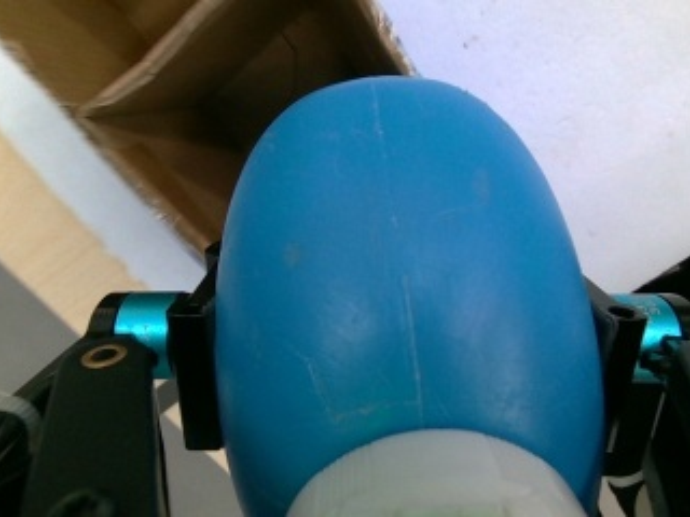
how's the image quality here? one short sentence It's a bit soft and grainy, but bright enough to see things clearly.
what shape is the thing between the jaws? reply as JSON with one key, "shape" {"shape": "rounded oval"}
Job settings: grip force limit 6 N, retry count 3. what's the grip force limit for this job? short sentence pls The grip force limit is 6 N.
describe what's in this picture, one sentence A smooth blue rounded object with a whitish part at the bottom sits between two black gripper jaws, with an open, divided cardboard box and a white surface behind it.
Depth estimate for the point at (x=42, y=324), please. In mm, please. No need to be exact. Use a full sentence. The point at (x=42, y=324) is at a depth of 1071 millimetres.
